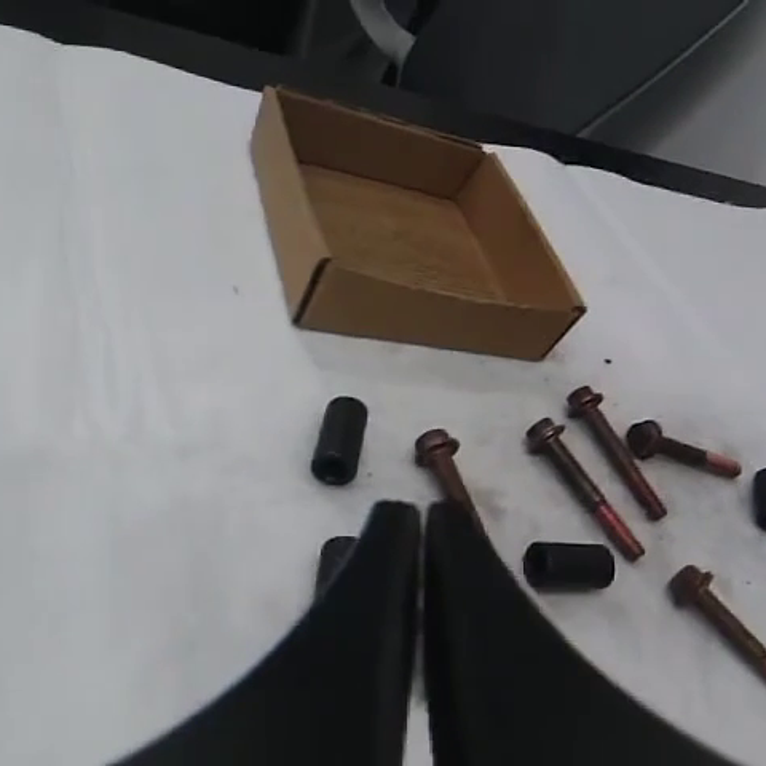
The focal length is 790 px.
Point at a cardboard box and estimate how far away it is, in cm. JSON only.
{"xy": [406, 238], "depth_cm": 46.3}
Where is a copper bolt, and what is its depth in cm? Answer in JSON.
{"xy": [647, 439], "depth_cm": 40.2}
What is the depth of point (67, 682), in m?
0.21
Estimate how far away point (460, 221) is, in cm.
51.0
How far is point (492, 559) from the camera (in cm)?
9.7
